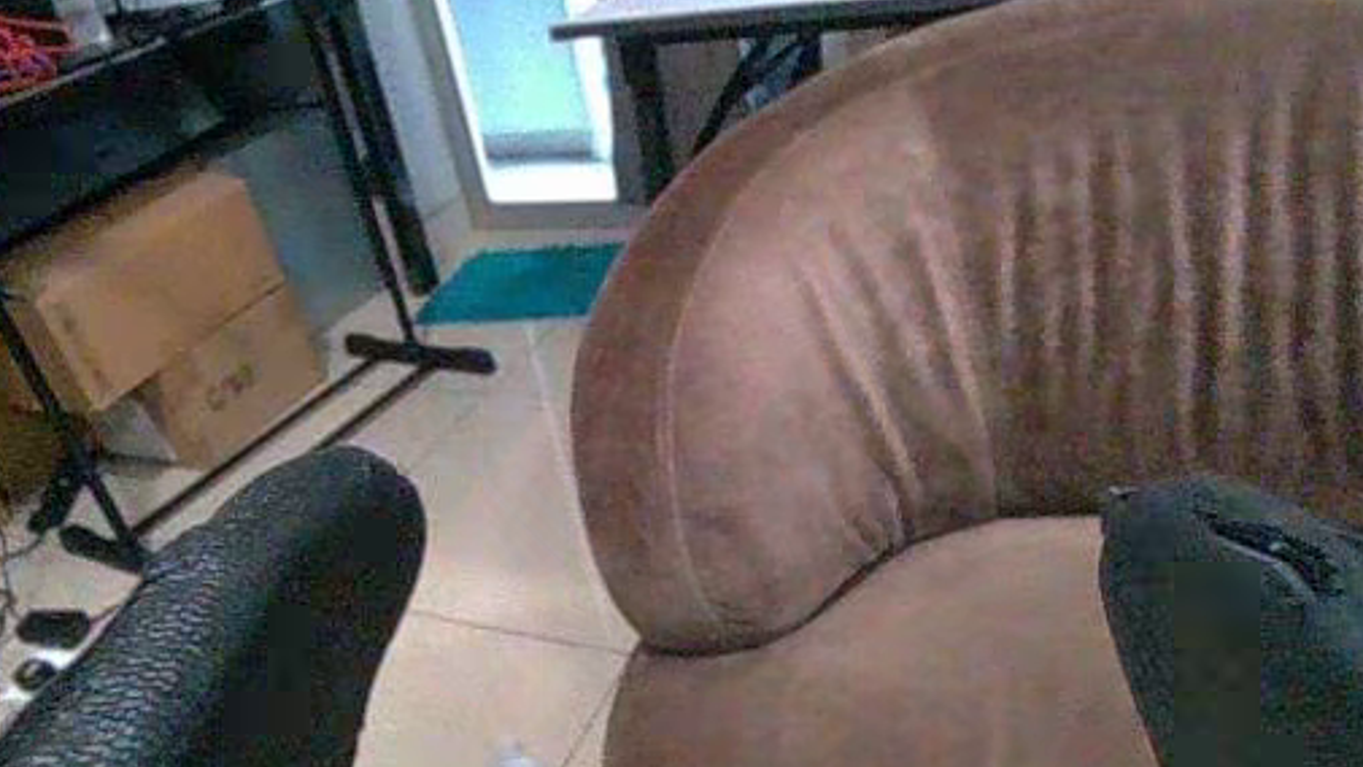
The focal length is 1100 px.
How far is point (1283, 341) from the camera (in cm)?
73.9
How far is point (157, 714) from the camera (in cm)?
6.3
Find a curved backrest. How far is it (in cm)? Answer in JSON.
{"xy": [1078, 244], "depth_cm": 77.1}
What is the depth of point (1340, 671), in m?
0.07
